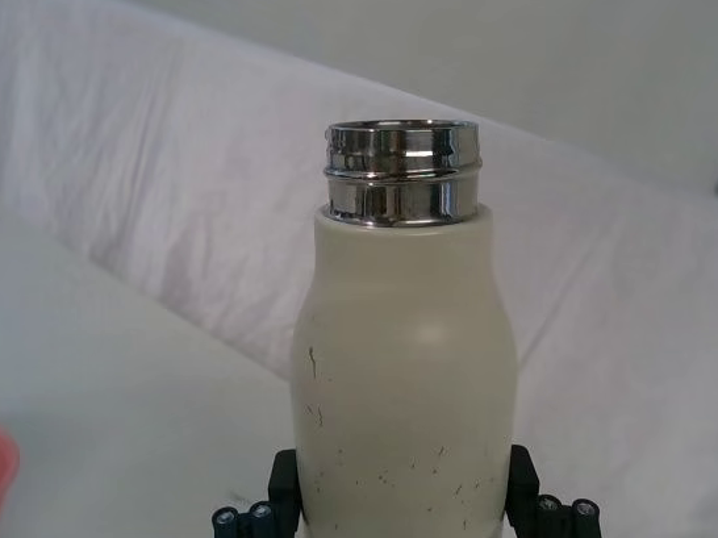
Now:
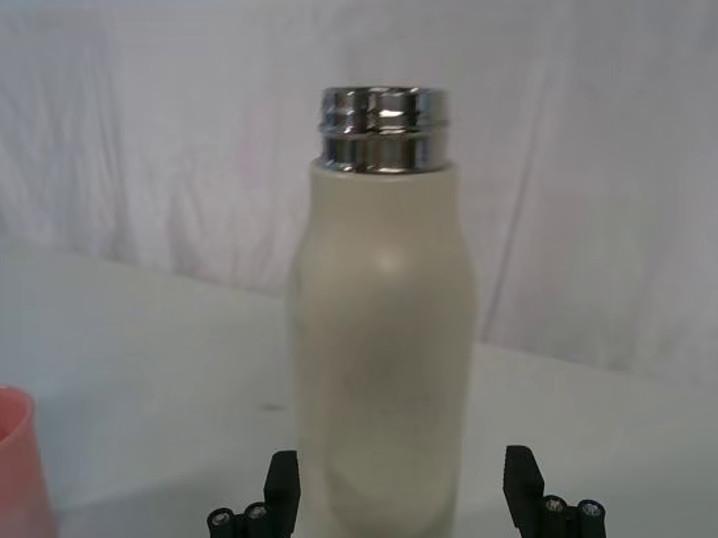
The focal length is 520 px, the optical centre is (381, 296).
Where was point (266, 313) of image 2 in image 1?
[248, 381]
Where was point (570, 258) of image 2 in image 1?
[557, 422]
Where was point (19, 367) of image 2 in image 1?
out of view
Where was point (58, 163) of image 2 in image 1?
[82, 155]
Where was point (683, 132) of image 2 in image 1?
[693, 345]
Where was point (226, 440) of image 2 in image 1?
[183, 524]
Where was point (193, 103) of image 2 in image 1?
[243, 152]
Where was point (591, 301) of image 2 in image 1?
[565, 469]
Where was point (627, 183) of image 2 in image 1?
[631, 373]
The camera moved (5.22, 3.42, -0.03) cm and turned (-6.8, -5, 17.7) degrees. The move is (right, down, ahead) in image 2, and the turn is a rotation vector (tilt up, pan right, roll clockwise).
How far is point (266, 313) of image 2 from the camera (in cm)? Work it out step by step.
Same point in image 1: (248, 381)
Lens distortion: small
With the camera's turn undone = (248, 381) rotated by (6.8, 5, -17.7) degrees = (318, 347)
Disparity in x = 318 − 266 = 52 px
Pixels from centre = 318 − 381 = -63 px
Depth = (focal length × move right − pixels from centre × move ahead) ÷ disparity = (520 × 5.22 − (-63) × (-0.03)) ÷ 52 = (2714.4 − 1.89) ÷ 52 = 2712.51 ÷ 52 = 52.2 cm
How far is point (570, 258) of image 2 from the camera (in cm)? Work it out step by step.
Same point in image 1: (557, 422)
Lens distortion: small
With the camera's turn undone = (557, 422) rotated by (6.8, 5, -17.7) degrees = (627, 295)
Disparity in x = 627 − 570 = 57 px
Pixels from centre = 627 − 381 = 246 px
Depth = (focal length × move right − pixels from centre × move ahead) ÷ disparity = (520 × 5.22 − 246 × (-0.03)) ÷ 57 = (2714.4 − (-7.38)) ÷ 57 = 2721.78 ÷ 57 = 47.8 cm
